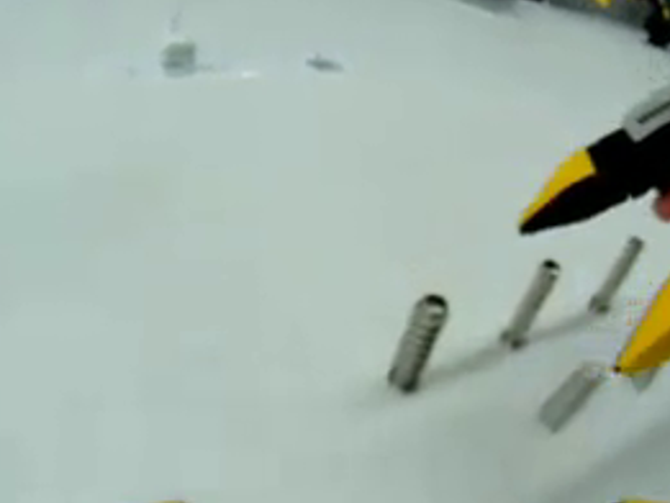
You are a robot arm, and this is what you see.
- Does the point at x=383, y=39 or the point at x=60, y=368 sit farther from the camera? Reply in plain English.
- Comparing the point at x=60, y=368 and the point at x=383, y=39, the more distant object is the point at x=383, y=39.
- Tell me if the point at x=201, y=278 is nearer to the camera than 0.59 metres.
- Yes
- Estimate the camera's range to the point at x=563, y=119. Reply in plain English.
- The distance from the camera to the point at x=563, y=119 is 0.608 metres.
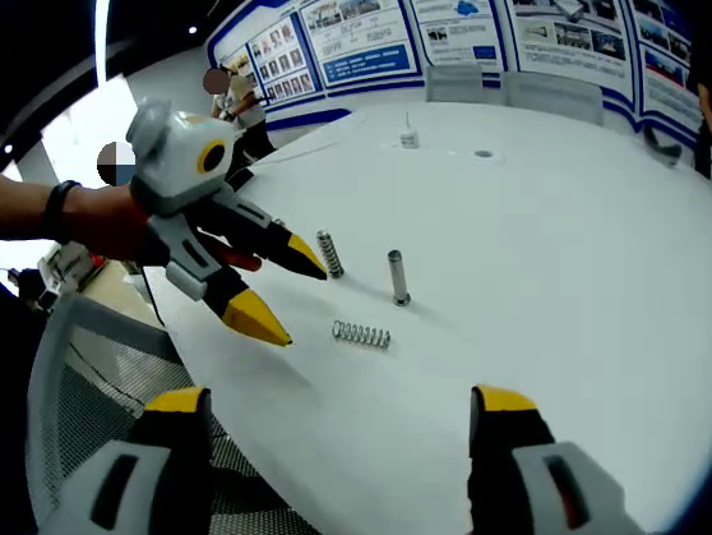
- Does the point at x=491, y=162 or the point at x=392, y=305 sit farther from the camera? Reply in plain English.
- Comparing the point at x=392, y=305 and the point at x=491, y=162, the more distant object is the point at x=491, y=162.
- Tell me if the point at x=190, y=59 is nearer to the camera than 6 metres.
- Yes
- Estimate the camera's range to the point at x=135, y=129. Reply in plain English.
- The distance from the camera to the point at x=135, y=129 is 0.108 metres.
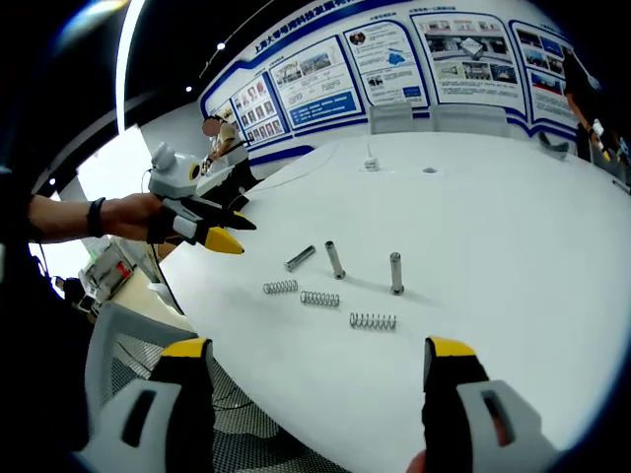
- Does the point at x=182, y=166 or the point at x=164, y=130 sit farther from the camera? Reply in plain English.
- Comparing the point at x=164, y=130 and the point at x=182, y=166, the more distant object is the point at x=164, y=130.
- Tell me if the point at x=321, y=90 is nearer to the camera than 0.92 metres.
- No
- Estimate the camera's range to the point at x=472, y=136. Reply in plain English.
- The distance from the camera to the point at x=472, y=136 is 0.666 metres.
